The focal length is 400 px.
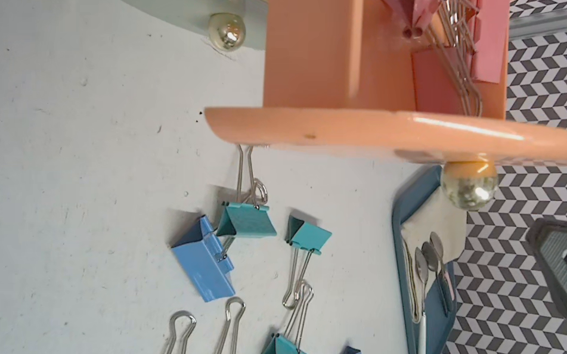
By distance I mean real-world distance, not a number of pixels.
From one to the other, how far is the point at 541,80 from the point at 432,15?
755mm

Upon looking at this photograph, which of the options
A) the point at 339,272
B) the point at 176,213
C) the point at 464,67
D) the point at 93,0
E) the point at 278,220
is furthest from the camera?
the point at 339,272

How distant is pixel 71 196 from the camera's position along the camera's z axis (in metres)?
0.242

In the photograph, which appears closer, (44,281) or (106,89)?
(44,281)

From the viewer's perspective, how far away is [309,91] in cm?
9.9

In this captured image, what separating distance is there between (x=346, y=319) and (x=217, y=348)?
207mm

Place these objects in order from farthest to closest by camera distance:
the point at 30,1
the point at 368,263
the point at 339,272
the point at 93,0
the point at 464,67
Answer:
the point at 368,263
the point at 339,272
the point at 93,0
the point at 30,1
the point at 464,67

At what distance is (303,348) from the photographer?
0.419 metres

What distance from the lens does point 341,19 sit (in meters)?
0.093

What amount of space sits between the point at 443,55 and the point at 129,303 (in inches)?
9.22

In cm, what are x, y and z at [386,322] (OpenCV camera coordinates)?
(15.0, 19.4, 57.8)

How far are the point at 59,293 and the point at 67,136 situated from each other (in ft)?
0.267

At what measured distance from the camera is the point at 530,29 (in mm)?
765

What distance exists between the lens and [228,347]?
34.0 cm

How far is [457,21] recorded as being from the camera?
0.622 feet

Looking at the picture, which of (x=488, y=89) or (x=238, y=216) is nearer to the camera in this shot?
(x=488, y=89)

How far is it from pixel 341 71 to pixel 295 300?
343 mm

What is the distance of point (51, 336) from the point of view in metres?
0.237

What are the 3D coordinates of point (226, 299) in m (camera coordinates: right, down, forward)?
(-0.043, 0.092, 0.336)

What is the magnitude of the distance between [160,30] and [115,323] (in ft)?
0.597

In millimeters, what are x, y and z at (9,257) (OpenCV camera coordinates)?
(-137, 37, 220)

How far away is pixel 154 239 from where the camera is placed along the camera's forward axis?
11.19 inches

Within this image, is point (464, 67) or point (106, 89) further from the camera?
point (106, 89)
